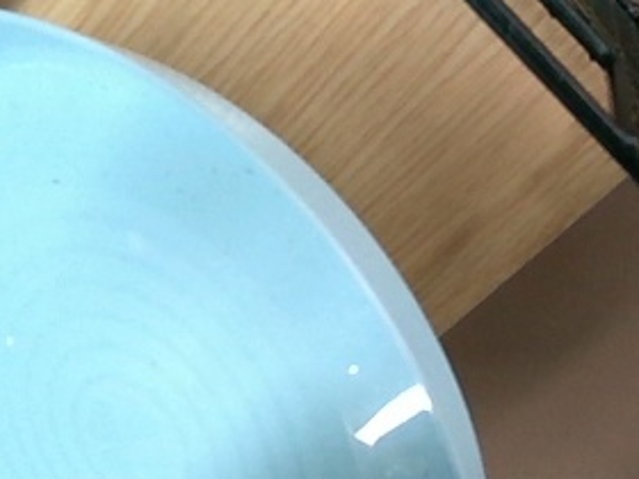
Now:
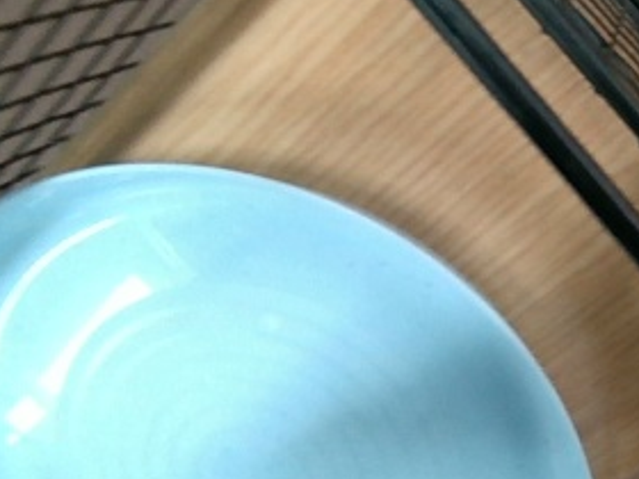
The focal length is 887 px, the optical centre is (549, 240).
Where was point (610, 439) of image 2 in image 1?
[490, 241]
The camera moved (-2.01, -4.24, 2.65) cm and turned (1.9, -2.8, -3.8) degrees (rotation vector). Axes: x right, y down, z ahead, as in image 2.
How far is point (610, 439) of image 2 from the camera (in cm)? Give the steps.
Same point in image 1: (490, 241)
Lens distortion: small
Corrected for the turn = (490, 241) rotated by (-1.9, 2.8, 3.8) degrees = (532, 268)
Disparity in y = 268 - 439 = -171 px
Pixels from centre = 268 - 240 = 28 px
Depth = (focal length · move down - pixels from centre · move ahead) / disparity = (887 · (-4.24) - 28 · 2.65) / (-171) = (-3760.88 - 74.2) / (-171) = -3835.08 / (-171) = 22.4 cm
